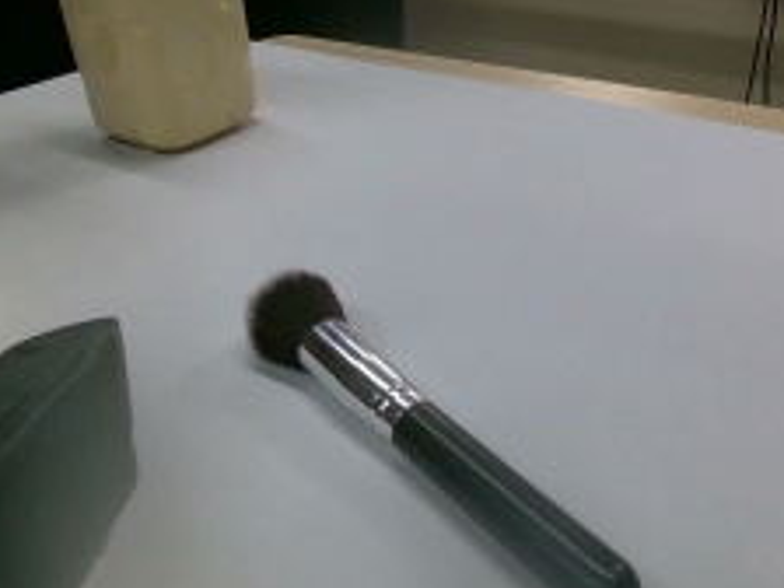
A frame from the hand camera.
<question>With the gripper fingers opening to 7mm, is the silver ferrule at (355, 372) narrow enough to fit between them? Yes or no?</question>
<answer>No</answer>
<question>what's the camera-frame offset from the makeup brush at (302, 337) to the silver ferrule at (355, 372) (left/right, up/down, forward/back)? Answer in millimetres. Use signs: + is right and up and forward.</question>
<answer>19, -10, -19</answer>
